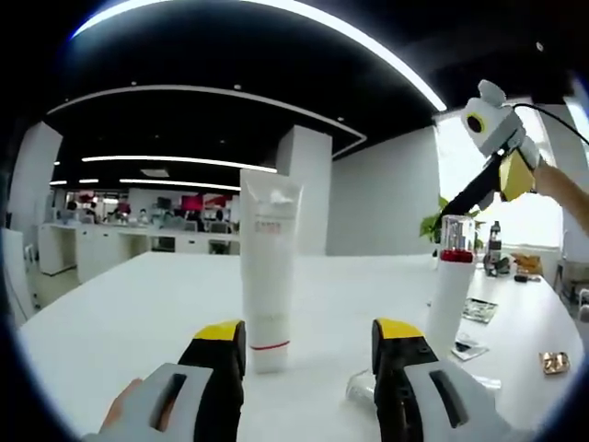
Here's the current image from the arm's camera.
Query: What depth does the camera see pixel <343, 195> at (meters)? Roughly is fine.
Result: about 3.91 m
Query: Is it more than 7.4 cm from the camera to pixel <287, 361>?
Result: yes
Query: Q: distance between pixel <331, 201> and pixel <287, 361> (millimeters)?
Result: about 4213 mm
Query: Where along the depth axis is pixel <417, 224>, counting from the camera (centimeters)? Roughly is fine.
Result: about 242 cm
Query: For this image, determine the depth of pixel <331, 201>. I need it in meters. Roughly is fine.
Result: about 4.25 m
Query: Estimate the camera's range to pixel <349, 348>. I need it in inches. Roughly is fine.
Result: about 8 in
